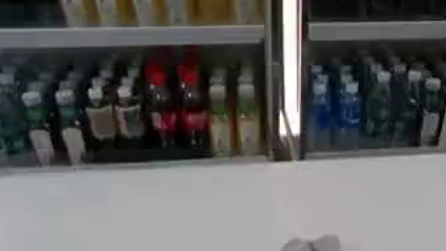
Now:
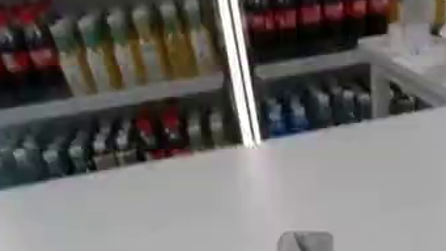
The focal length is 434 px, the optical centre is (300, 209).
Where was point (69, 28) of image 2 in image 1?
out of view
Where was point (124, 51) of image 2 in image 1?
out of view
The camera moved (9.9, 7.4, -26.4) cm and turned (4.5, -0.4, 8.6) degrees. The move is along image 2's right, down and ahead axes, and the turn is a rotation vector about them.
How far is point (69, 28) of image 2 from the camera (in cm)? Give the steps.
Match in image 1: out of view, so can't triangulate
Estimated depth ≈ 117.9 cm
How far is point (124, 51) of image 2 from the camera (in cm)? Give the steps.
Match in image 1: out of view, so can't triangulate
Estimated depth ≈ 120.1 cm
